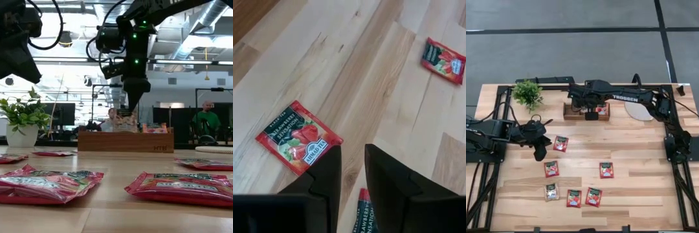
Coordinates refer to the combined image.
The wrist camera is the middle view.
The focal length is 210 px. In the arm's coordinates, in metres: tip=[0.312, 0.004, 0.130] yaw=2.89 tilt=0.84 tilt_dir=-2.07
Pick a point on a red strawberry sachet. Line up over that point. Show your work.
Red strawberry sachet: pixel (299, 137)
Where the gripper would land: (311, 189)
Gap right in the picture ≈ -0.018 m
Gap up in the picture ≈ 0.054 m
Picture right, in the arm's axes = (cos(yaw), sin(yaw)) = (cos(2.89), sin(2.89)) = (-0.969, 0.249)
Picture up, in the arm's axes = (-sin(yaw), cos(yaw)) = (-0.249, -0.969)
Move = gap right × picture right + gap up × picture up = -0.018 × (-0.969, 0.249) + 0.054 × (-0.249, -0.969) = (0.004, -0.057) m
Goal = tip + move = (0.312, 0.004) + (0.004, -0.057) = (0.316, -0.053) m
Length of the move = √(0.004² + (-0.057)²) = 0.057 m
Lined up already (within 0.02 m)? 0.057 ≥ 0.02, so no
